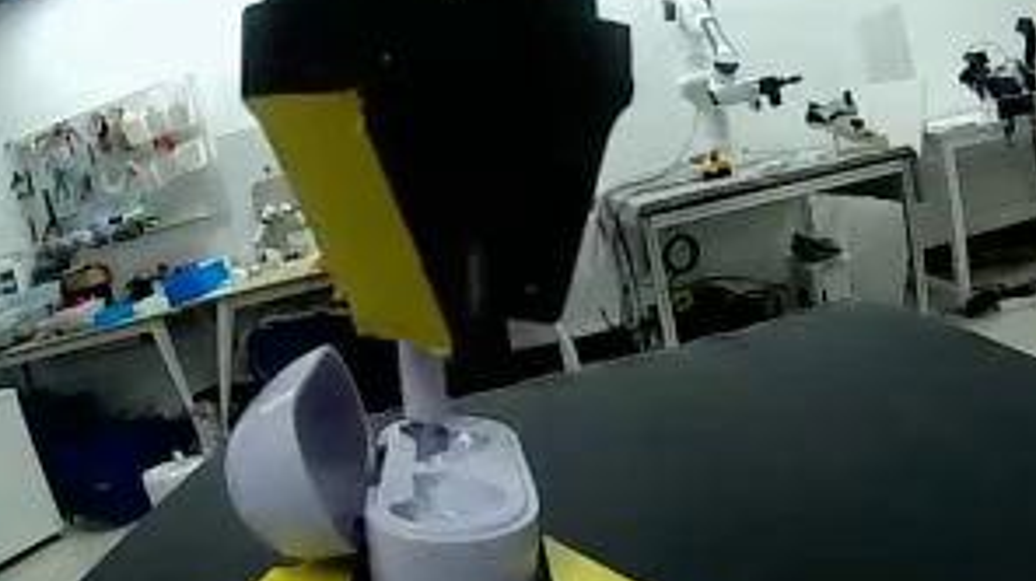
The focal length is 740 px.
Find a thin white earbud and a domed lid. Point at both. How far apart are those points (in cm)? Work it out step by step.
Thin white earbud: at (421, 390), depth ≈ 11.1 cm
Domed lid: at (299, 449), depth ≈ 9.2 cm
Offset in the image plane ≈ 1.6 cm
Depth offset = 11.1 - 9.2 = 1.9 cm
Total distance = √(offset in the image plane² + depth offset²) = √(1.6² + 1.9²) = 2.5 cm
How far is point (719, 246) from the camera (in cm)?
290.4
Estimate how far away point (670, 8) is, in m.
2.745
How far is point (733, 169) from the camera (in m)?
2.480
